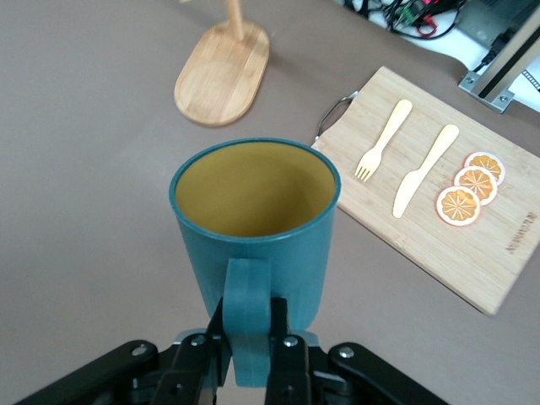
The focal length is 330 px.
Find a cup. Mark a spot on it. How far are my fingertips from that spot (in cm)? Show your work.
Where the fingertips would meet: pixel (252, 329), depth ≈ 16.4 cm
Cup: pixel (254, 200), depth ≈ 18.9 cm
Ahead = object depth − fingertip depth = 18.9 − 16.4 = 2.5 cm
Right of the fingertips ≈ 0.0 cm
Down from the fingertips ≈ -6.6 cm
Total distance = √(ahead² + right² + down²) = √(2.5² + 0.0² + (-6.6)²) = 7.1 cm
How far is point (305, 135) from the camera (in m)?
0.525
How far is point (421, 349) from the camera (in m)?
0.420
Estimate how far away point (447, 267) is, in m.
0.435
